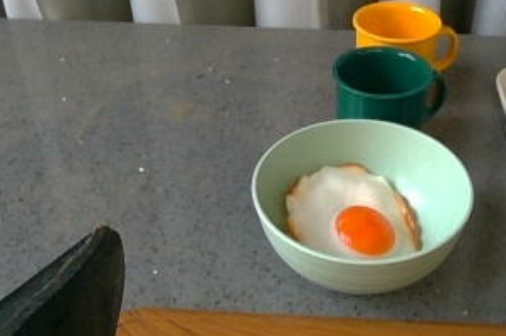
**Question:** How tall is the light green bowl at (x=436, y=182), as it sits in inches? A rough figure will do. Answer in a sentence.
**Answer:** The light green bowl at (x=436, y=182) stands 2 in high.

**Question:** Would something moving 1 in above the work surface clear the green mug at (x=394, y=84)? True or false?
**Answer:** false

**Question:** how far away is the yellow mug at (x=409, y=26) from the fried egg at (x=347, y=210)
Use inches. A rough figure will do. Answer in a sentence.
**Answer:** The Euclidean distance from the fried egg at (x=347, y=210) to the yellow mug at (x=409, y=26) measures 9 in.

